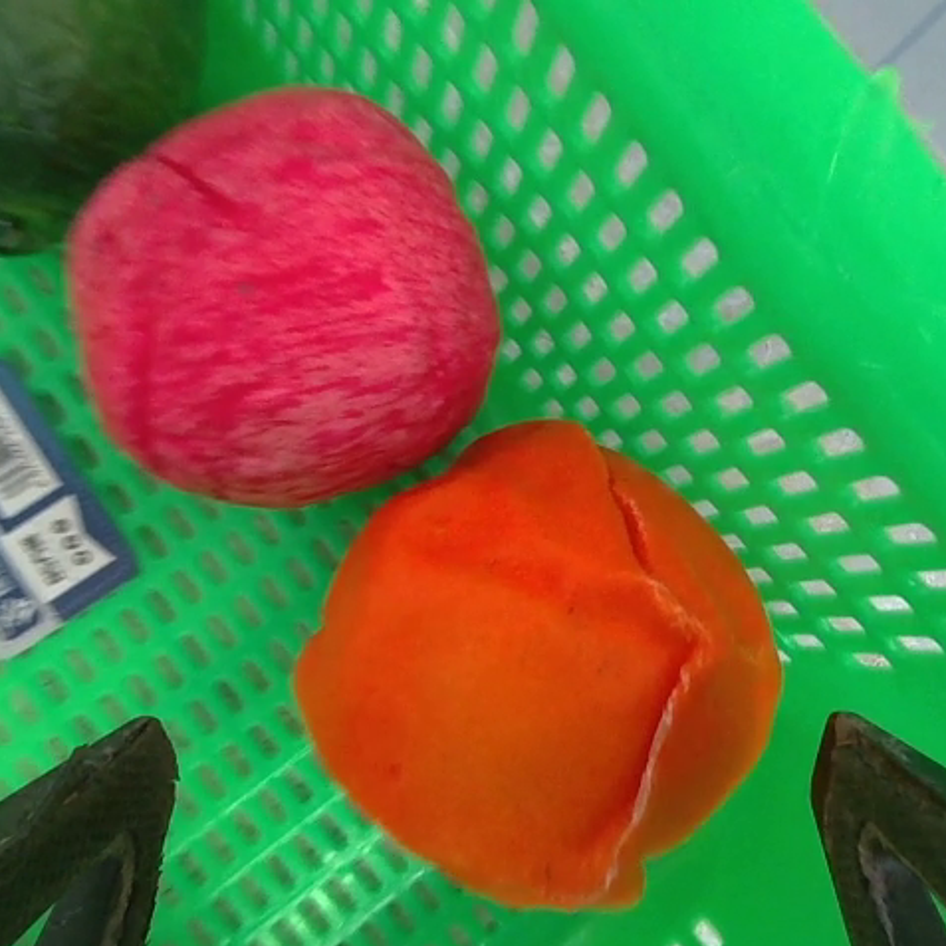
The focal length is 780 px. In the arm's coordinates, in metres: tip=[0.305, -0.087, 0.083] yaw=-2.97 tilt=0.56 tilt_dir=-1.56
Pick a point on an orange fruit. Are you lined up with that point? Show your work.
Orange fruit: at (542, 657)
Spot straight below the gripper: (491, 748)
Error right in the image ~ 0.007 m
Error up in the image ~ 0.011 m
Image right, in the arm's axes = (cos(yaw), sin(yaw)) = (cos(-2.97), sin(-2.97)) = (-0.985, -0.171)
Image up, in the arm's axes = (-sin(yaw), cos(yaw)) = (0.171, -0.985)
Move = error right * image right + error up * image up = 0.007 * (-0.985, -0.171) + 0.011 * (0.171, -0.985) = (-0.005, -0.012) m
Target = tip + move = (0.305, -0.087) + (-0.005, -0.012) = (0.300, -0.099) m
Distance to move = sqrt((-0.005)**2 + (-0.012)**2) = 0.013 m
Lined up (within 0.02 m)? 0.013 < 0.02, so yes
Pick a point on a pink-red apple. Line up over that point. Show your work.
Pink-red apple: at (284, 298)
Spot straight below the gripper: (491, 748)
Error right in the image ~ -0.027 m
Error up in the image ~ 0.059 m
Image right, in the arm's axes = (cos(yaw), sin(yaw)) = (cos(-2.97), sin(-2.97)) = (-0.985, -0.171)
Image up, in the arm's axes = (-sin(yaw), cos(yaw)) = (0.171, -0.985)
Move = error right * image right + error up * image up = -0.027 * (-0.985, -0.171) + 0.059 * (0.171, -0.985) = (0.037, -0.053) m
Target = tip + move = (0.305, -0.087) + (0.037, -0.053) = (0.342, -0.140) m
Distance to move = sqrt(0.037**2 + (-0.053)**2) = 0.065 m
Lined up before the move (within 0.02 m)? 0.065 >= 0.02, so no
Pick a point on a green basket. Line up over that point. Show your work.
Green basket: at (829, 298)
Spot straight below the gripper: (491, 748)
Error right in the image ~ 0.036 m
Error up in the image ~ 0.053 m
Image right, in the arm's axes = (cos(yaw), sin(yaw)) = (cos(-2.97), sin(-2.97)) = (-0.985, -0.171)
Image up, in the arm's axes = (-sin(yaw), cos(yaw)) = (0.171, -0.985)
Move = error right * image right + error up * image up = 0.036 * (-0.985, -0.171) + 0.053 * (0.171, -0.985) = (-0.026, -0.058) m
Target = tip + move = (0.305, -0.087) + (-0.026, -0.058) = (0.279, -0.145) m
Distance to move = sqrt((-0.026)**2 + (-0.058)**2) = 0.064 m
Lined up before the move (within 0.02 m)? 0.064 >= 0.02, so no
